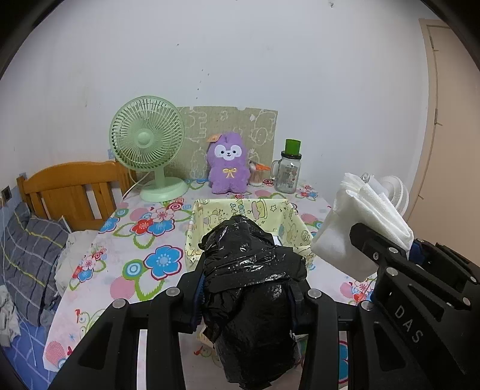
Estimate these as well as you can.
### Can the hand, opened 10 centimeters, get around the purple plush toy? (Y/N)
N

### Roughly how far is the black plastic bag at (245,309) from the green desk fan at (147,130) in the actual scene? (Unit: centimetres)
46

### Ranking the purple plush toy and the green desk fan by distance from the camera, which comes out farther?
purple plush toy

